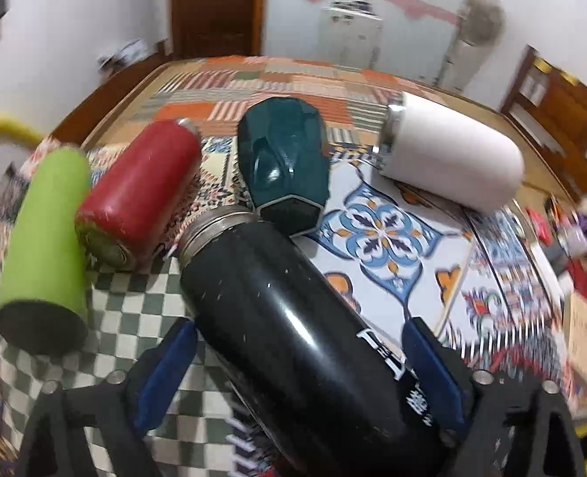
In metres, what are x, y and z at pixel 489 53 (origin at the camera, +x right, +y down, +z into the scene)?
(1.337, -1.305, 1.163)

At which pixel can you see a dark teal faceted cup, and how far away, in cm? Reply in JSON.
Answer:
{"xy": [287, 165], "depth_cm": 15.7}

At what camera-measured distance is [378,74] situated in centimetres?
105.6

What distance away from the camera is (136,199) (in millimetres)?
142

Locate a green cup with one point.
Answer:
[44, 245]

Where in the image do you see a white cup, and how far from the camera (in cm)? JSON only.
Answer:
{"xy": [450, 157], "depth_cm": 18.6}

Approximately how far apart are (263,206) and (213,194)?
3.12 inches

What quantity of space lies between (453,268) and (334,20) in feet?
5.483

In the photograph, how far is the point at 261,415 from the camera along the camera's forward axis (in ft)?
0.292

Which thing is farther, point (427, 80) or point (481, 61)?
point (427, 80)

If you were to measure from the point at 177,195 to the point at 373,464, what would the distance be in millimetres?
190

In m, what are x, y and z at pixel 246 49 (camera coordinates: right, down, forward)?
(-0.450, -1.786, 2.083)

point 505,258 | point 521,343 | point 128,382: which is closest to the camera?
point 128,382

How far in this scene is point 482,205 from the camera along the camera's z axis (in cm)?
20.8

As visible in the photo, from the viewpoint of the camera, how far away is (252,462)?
0.327 feet

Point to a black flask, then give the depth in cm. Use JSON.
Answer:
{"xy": [300, 315], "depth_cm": 9.5}

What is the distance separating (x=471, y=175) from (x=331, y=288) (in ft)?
0.558

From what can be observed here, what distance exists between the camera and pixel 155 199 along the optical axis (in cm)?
15.4

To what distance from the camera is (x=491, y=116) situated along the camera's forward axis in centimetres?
107.1

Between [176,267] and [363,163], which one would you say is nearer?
[176,267]

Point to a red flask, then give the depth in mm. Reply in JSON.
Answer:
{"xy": [141, 192], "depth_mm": 146}

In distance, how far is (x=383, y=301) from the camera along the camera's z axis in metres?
0.165
